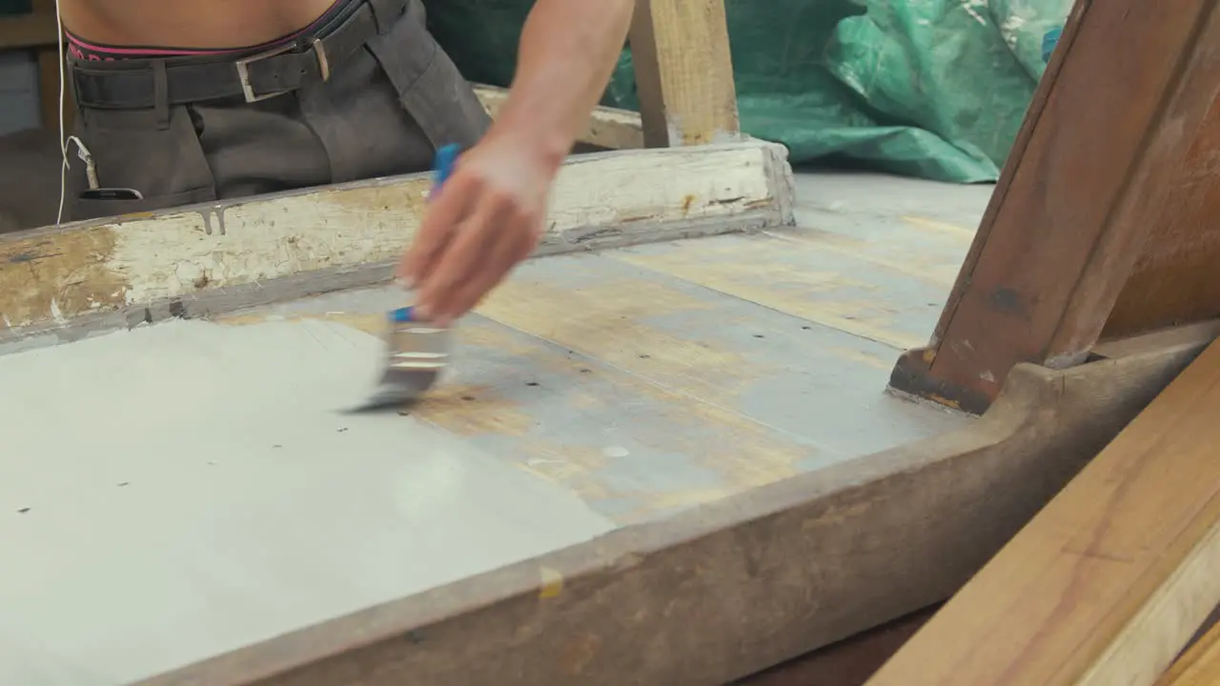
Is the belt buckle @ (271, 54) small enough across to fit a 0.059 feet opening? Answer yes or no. No
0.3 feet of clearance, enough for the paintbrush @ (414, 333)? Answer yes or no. Yes
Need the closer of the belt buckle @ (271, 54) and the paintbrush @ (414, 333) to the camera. The paintbrush
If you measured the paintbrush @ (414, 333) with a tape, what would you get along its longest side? 0.6 feet
